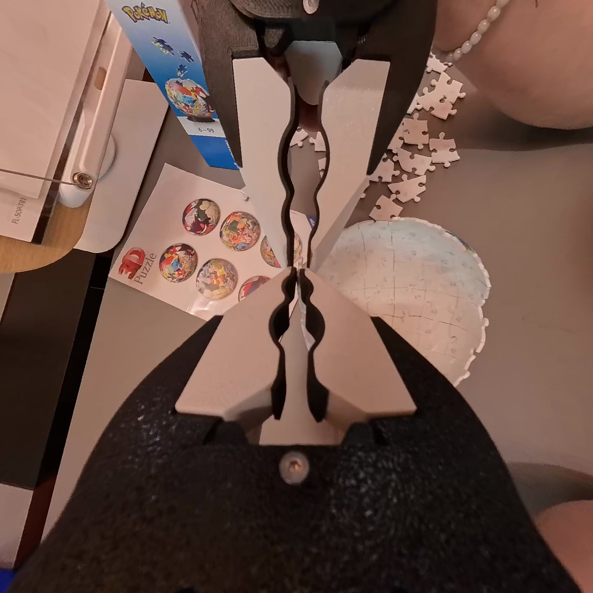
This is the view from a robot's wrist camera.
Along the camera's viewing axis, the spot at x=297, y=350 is 253 millimetres out.
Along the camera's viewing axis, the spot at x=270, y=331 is 89 millimetres out.
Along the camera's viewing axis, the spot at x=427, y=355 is 209 millimetres out.
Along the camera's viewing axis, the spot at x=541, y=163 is 261 millimetres out.
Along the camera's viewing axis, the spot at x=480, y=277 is 161 millimetres out.
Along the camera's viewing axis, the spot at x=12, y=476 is 256 millimetres out.
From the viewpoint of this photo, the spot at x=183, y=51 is 169 millimetres away.
